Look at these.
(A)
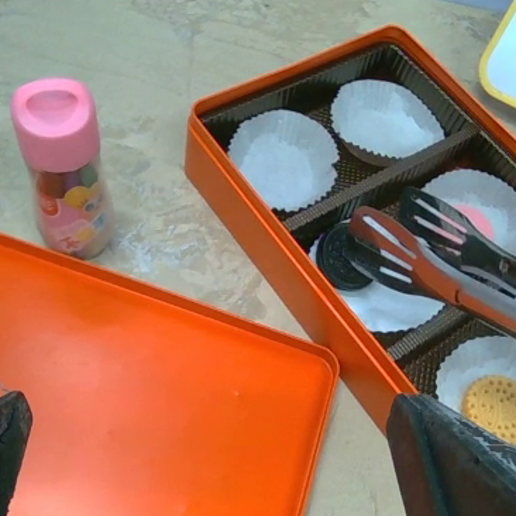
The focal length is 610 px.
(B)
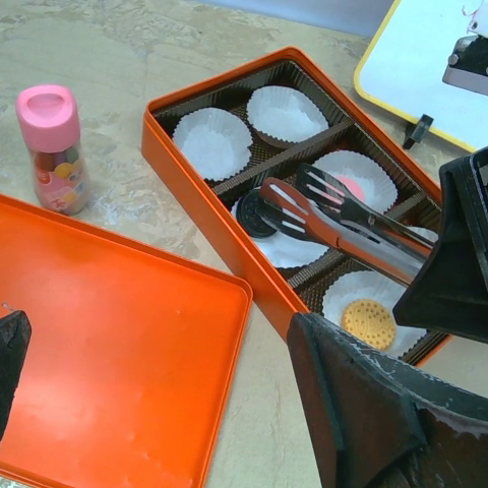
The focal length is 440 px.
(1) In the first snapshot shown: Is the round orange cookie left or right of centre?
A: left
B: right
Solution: B: right
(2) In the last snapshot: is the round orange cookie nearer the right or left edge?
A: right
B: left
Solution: A: right
